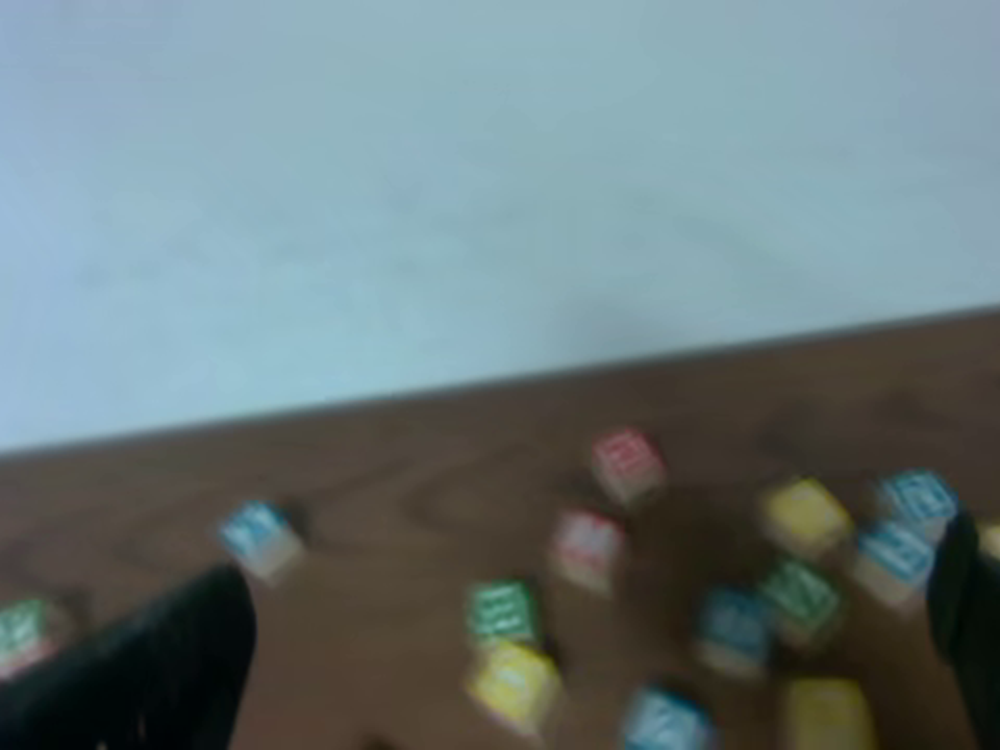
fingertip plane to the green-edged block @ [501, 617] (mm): 200
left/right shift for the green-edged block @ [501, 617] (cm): left: 4.6
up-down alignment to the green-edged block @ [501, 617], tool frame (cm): down: 19.7
